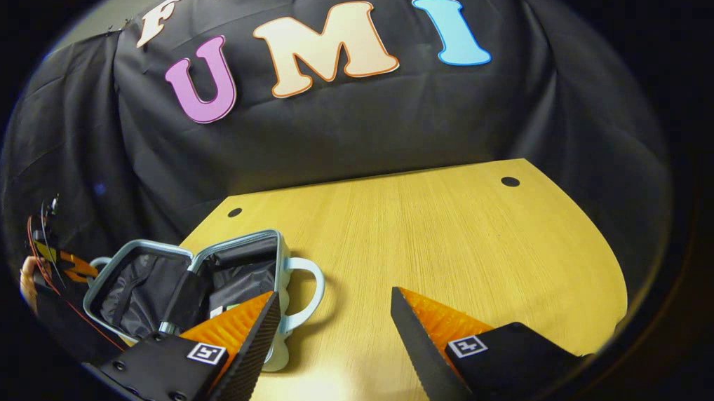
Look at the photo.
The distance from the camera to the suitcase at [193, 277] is 0.350 metres.
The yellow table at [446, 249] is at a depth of 0.410 metres.
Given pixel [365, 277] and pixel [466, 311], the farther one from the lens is pixel [365, 277].
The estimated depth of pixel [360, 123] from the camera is 0.635 metres.
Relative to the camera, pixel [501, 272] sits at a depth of 0.323 metres.
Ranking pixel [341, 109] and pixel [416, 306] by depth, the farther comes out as pixel [341, 109].
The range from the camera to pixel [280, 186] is 0.767 metres.
